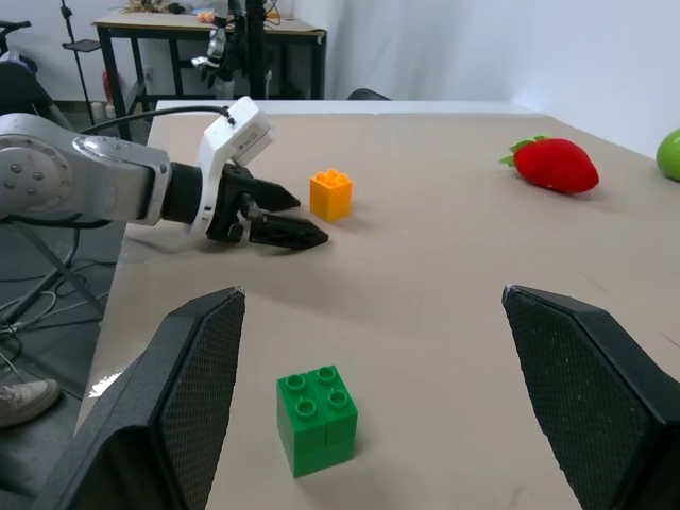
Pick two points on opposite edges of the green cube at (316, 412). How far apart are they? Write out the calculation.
Real size ≈ 4.6 cm
Endpoints: (304, 373), (332, 466)
Apparent size = √((332 − 304)² + (466 − 373)²) = 97 px
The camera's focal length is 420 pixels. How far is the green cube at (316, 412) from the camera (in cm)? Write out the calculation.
Distance = focal length × real size ÷ apparent size = 420 × 4.6 ÷ 97 = 19.9 cm
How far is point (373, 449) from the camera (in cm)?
20.8
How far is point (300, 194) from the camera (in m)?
0.453
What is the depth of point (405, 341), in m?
0.271
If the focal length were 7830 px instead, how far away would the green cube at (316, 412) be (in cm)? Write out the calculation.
Distance = focal length × real size ÷ apparent size = 7830 × 4.6 ÷ 97 = 371.3 cm
